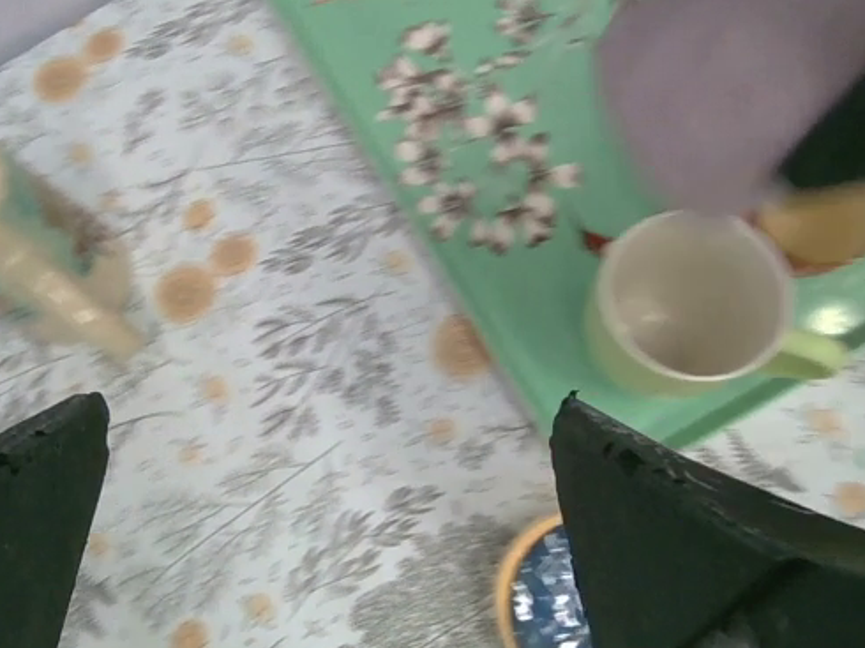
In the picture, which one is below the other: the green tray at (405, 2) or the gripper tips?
The gripper tips.

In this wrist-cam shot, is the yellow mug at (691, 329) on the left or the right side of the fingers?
right

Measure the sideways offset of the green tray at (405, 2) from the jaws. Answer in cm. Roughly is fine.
5 right

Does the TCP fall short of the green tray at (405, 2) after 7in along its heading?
Yes.

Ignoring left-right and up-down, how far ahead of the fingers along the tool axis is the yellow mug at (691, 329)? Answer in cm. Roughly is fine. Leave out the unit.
19

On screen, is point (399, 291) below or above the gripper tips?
Above.

